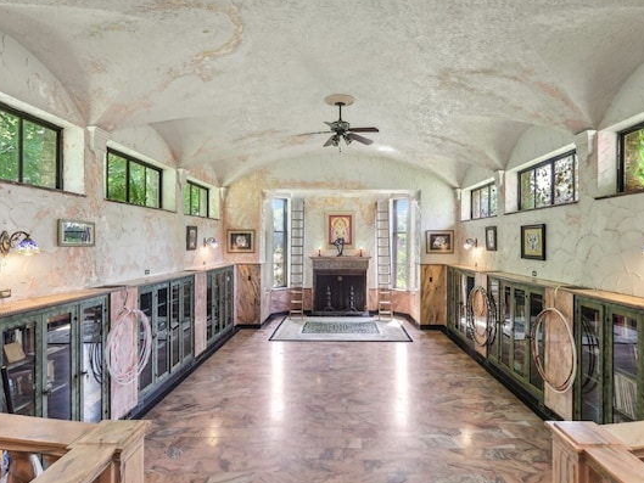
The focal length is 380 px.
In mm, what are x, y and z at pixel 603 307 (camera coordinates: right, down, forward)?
(2342, 547, 3023)

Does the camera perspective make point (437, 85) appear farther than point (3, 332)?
Yes

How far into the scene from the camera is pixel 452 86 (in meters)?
3.81

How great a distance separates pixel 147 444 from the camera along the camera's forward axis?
349 cm

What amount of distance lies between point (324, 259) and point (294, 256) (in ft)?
2.73

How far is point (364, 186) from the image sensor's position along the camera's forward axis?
778 cm

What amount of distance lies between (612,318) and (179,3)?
13.1 feet

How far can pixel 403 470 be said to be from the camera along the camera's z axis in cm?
301

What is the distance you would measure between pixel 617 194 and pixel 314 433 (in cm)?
353

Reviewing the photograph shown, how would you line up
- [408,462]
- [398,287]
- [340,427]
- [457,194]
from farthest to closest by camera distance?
[398,287] → [457,194] → [340,427] → [408,462]

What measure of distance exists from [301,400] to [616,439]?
3.56 meters

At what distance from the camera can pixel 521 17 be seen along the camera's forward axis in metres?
2.56

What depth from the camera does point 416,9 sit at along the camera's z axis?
2.64 meters

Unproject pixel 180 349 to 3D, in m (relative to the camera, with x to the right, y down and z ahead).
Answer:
(-1.90, 1.46, 5.17)

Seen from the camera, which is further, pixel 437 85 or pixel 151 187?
pixel 151 187

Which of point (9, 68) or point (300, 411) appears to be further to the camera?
point (300, 411)

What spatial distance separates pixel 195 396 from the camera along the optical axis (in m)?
4.62

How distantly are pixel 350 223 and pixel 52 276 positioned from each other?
21.9ft

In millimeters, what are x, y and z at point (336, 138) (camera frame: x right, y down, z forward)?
(192, -1311, 4772)

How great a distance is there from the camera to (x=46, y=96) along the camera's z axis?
129 inches

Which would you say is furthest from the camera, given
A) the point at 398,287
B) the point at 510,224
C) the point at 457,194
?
the point at 398,287

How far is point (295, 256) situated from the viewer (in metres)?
9.31

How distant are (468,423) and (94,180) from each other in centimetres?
449
